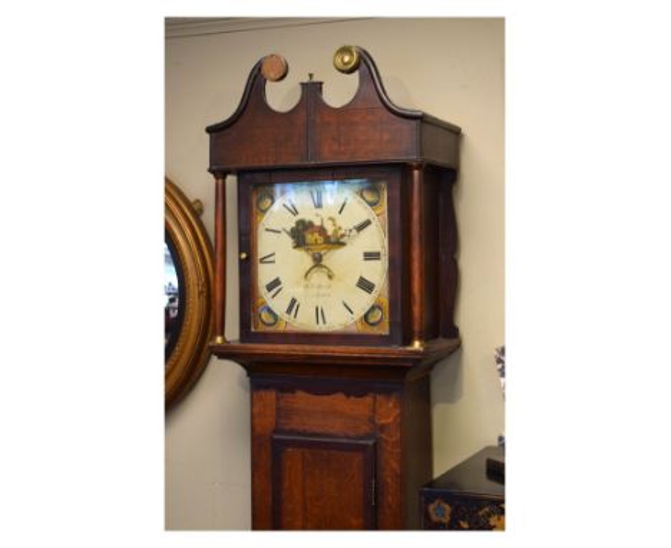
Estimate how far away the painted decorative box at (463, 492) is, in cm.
237.5
